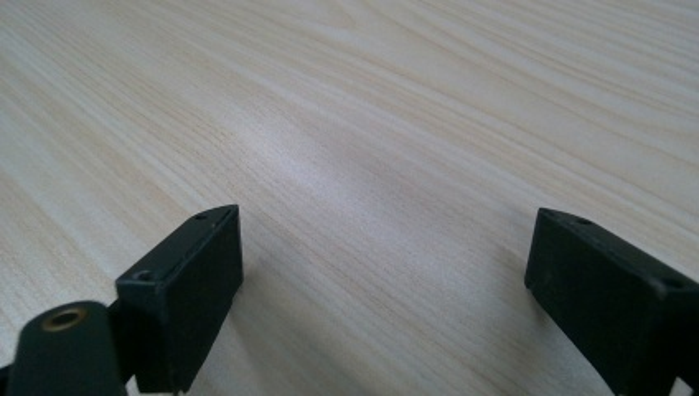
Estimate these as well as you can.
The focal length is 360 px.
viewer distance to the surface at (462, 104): 5.5 inches.
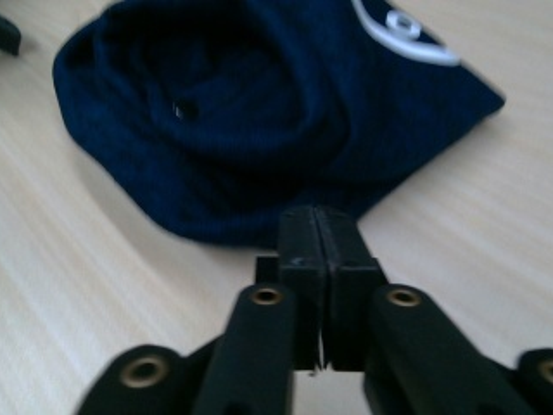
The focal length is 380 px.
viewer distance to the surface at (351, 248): 3.3 inches.
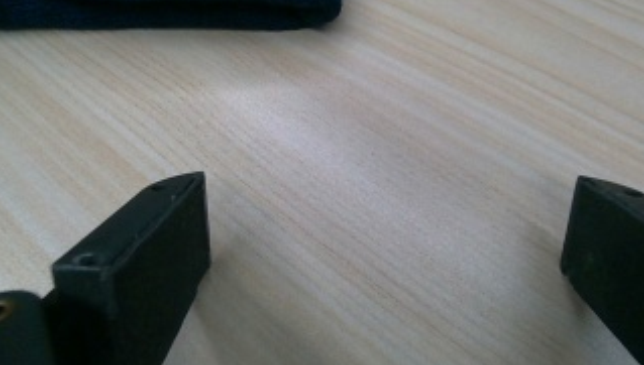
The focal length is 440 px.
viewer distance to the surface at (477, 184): 4.6 inches.
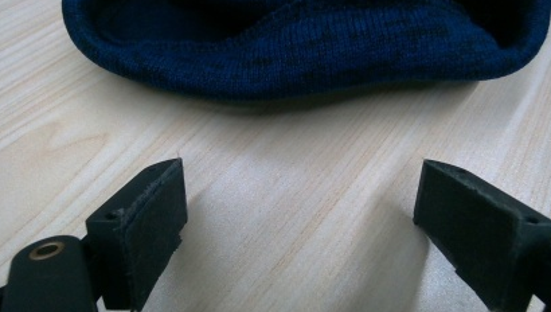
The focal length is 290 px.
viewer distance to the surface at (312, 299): 3.8 inches.
